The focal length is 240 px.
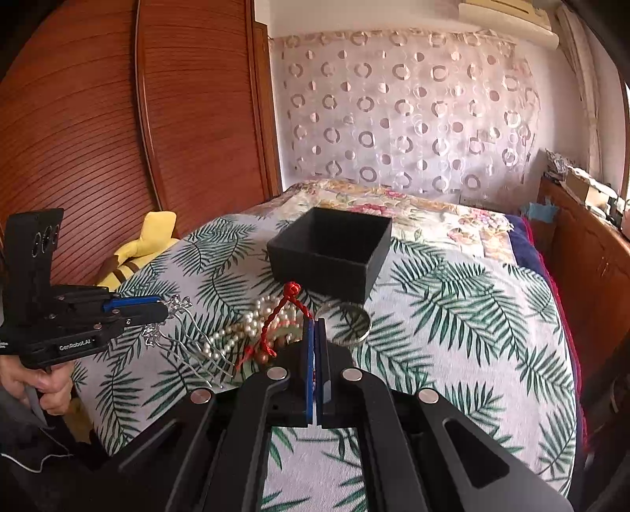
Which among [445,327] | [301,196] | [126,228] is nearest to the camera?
[445,327]

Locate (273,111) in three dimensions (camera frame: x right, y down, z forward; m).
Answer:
(-0.394, -1.481, 1.971)

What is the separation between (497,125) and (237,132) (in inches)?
74.71

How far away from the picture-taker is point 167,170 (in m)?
0.81

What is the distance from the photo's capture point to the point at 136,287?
13.20 inches

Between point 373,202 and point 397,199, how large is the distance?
15.3cm

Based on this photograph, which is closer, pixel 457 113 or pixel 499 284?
pixel 499 284

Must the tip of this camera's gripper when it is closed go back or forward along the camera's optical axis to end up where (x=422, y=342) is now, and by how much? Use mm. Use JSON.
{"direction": "forward", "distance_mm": 92}

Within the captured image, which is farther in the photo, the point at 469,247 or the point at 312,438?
the point at 469,247

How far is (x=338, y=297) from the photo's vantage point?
0.29m

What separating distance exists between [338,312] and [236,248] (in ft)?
0.76

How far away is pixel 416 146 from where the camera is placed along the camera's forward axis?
1.70 m

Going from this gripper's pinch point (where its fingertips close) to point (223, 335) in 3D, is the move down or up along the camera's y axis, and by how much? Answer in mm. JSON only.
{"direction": "down", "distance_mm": 41}

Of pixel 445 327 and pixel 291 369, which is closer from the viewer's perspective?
pixel 291 369

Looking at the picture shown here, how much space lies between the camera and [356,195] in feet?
4.50

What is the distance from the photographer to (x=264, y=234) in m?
0.44

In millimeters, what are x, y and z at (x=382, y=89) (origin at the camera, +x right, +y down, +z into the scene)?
(559, -1436, 1542)

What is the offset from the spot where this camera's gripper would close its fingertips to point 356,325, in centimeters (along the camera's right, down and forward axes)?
(4.4, 2.7, 12.2)

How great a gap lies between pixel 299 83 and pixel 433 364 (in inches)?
93.77

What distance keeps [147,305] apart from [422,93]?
212.5 centimetres

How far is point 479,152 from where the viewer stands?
1.45 meters

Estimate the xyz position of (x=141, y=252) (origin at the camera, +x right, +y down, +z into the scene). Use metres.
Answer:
(-0.504, -0.038, 0.580)

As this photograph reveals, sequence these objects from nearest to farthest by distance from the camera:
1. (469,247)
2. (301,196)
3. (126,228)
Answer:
(126,228) → (469,247) → (301,196)

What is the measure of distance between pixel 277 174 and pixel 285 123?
541 millimetres

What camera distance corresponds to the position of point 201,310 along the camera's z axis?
0.29m

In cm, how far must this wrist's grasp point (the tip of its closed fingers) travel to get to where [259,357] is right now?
11.2

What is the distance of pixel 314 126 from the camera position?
1.98m
